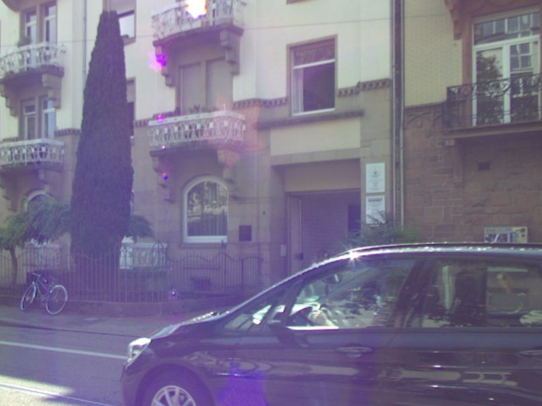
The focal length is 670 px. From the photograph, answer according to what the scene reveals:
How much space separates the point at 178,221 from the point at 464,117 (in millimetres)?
8823

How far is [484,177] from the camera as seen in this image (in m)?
17.2

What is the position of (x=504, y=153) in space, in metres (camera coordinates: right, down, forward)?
(5.42, -1.12, 16.97)

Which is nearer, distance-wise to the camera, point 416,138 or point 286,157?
point 416,138

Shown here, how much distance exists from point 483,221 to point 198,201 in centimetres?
868

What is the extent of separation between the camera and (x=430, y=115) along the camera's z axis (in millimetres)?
17870

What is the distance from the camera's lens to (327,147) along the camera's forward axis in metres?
18.9

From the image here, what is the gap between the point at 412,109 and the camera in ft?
59.4

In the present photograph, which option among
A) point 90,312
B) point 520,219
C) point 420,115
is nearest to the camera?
point 90,312

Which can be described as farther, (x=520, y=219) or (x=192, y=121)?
(x=192, y=121)

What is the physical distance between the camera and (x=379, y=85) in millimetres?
18272

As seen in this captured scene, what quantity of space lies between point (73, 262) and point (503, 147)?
12.2m

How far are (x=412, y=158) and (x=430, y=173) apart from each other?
60 centimetres

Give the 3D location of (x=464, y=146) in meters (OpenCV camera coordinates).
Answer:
(4.65, -1.33, 17.43)

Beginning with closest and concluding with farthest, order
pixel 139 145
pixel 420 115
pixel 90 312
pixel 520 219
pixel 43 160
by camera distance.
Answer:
pixel 90 312 < pixel 520 219 < pixel 420 115 < pixel 139 145 < pixel 43 160

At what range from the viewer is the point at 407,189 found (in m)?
18.0

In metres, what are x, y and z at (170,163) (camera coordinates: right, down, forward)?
(-3.24, -1.23, 21.09)

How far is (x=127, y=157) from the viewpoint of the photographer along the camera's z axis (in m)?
16.5

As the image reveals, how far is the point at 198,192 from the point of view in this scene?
2159cm

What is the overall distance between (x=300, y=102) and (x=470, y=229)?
20.4 ft

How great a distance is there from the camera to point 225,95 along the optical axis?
20724mm

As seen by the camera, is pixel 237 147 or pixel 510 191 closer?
pixel 510 191

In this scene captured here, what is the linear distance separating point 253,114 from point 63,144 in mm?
8006
